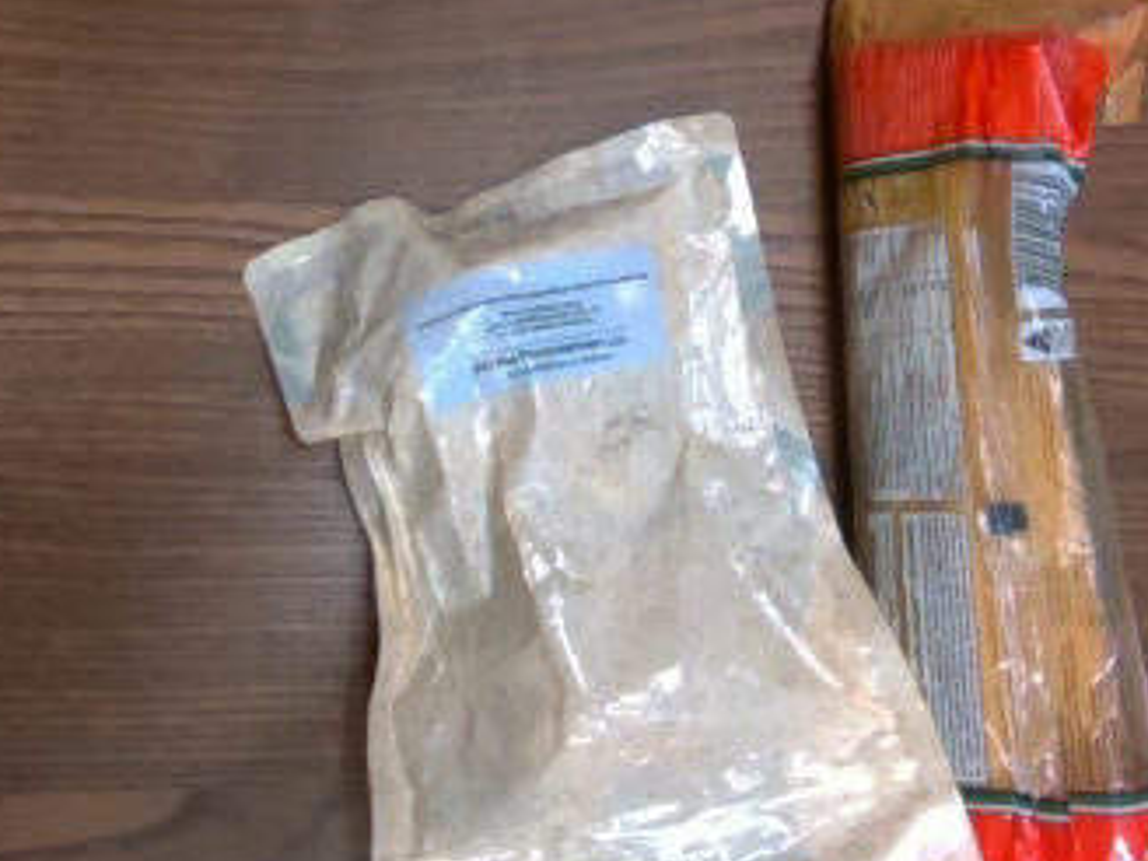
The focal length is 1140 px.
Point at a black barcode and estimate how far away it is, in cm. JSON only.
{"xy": [1037, 180], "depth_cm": 30.9}
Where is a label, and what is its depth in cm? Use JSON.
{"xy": [547, 320], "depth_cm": 30.7}
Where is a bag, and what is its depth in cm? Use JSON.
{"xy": [663, 785], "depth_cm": 29.7}
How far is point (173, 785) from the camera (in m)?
0.305
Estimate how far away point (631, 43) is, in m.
0.356
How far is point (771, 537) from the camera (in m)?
0.323
